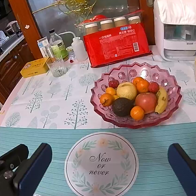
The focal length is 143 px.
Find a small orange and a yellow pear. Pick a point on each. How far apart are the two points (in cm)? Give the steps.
Small orange: at (137, 112), depth ≈ 38.4 cm
Yellow pear: at (127, 90), depth ≈ 43.4 cm
Difference across the image ≈ 6.8 cm
Depth difference = 43.4 - 38.4 = 5.0 cm
Total distance = sqrt(difference across the image^2 + depth difference^2) = sqrt(6.8^2 + 5.0^2) = 8.4 cm
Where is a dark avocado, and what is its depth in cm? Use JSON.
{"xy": [122, 106], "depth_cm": 38.9}
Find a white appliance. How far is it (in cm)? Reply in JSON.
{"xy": [185, 36], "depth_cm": 49.3}
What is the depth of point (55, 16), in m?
0.662
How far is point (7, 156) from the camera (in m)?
0.108
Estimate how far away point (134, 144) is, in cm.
38.0
